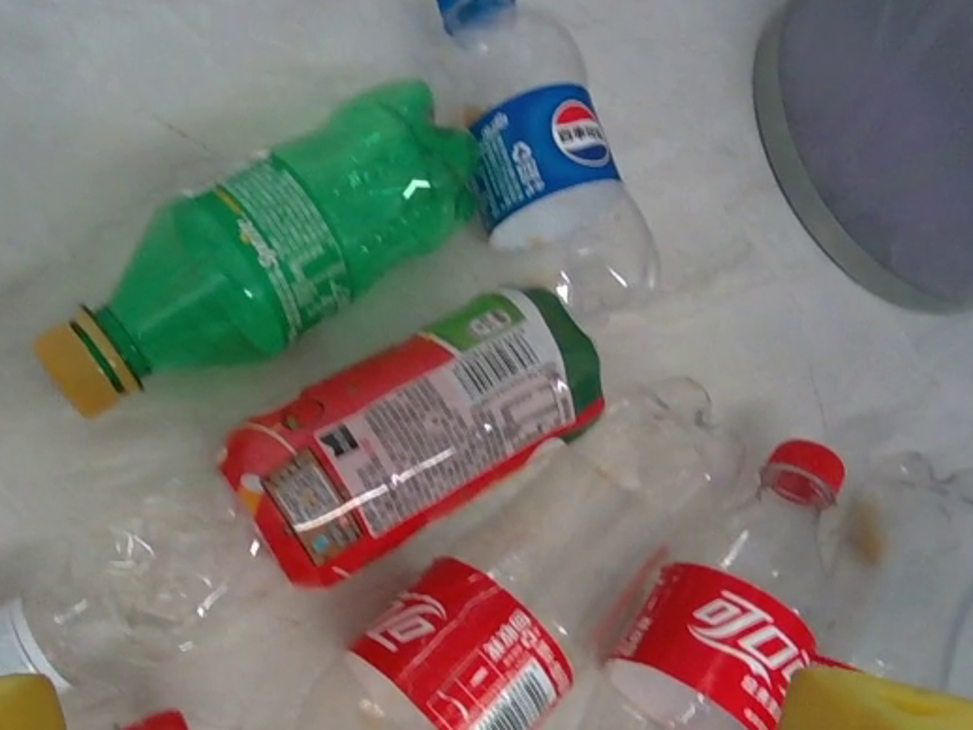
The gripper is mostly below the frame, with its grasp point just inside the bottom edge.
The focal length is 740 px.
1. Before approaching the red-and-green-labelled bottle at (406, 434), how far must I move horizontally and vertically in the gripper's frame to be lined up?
left by 0.1 inches; down by 1.0 inches
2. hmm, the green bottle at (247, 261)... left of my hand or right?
left
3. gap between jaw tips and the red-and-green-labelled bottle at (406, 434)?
5.2 inches
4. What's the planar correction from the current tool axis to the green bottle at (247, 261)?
left by 2.0 inches; up by 0.8 inches
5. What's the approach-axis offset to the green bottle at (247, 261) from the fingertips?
6.1 inches
